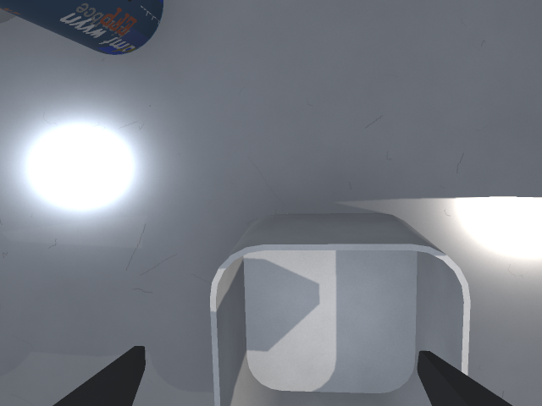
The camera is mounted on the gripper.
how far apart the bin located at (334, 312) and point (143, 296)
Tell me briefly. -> approx 10.9 cm
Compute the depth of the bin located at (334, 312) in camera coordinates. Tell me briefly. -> Looks like 23.4 cm.
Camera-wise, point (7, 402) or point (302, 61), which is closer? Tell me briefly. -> Point (302, 61), it seems.
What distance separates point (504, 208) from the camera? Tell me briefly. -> The camera is 22.2 cm from point (504, 208).
